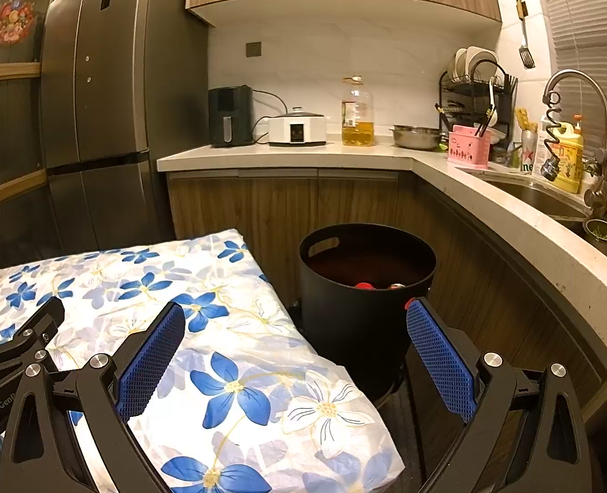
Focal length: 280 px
The spot at (394, 107) and the spot at (125, 245): which of them is farther from the lens?
[A] the spot at (394, 107) [B] the spot at (125, 245)

A

Estimate the camera's range to the spot at (406, 214).
[A] 98.3 cm [B] 51.1 cm

A

Give me the depth of the spot at (264, 148).
[A] 62.7 cm [B] 108.3 cm [C] 21.0 cm [D] 36.3 cm

B

Let me check the distance from the spot at (264, 148) to the spot at (406, 214).
[A] 127.8 cm [B] 63.1 cm

B

Guess how far the spot at (375, 13) is from the lens.
[A] 99.5 cm [B] 57.5 cm

A

